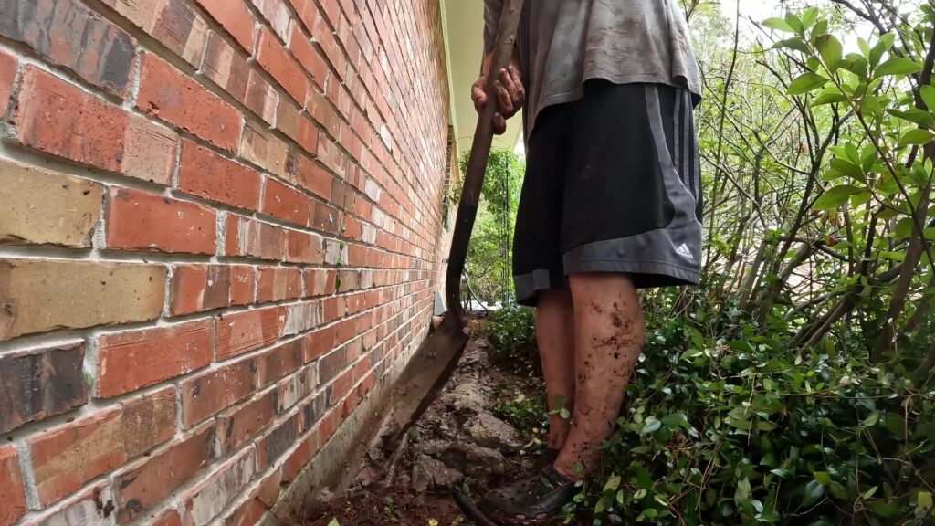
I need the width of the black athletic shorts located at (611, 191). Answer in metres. About 0.393 m, judging by the image.
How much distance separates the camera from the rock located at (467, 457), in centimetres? Close to 141.4 cm.
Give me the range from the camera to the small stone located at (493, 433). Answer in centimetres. Close to 156.4 cm.
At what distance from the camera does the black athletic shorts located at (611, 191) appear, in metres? It's about 1.118 m away.
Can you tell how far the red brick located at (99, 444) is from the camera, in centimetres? Depth: 64.5 cm.
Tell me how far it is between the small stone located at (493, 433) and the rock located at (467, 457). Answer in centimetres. Best guess: 16.7 cm.
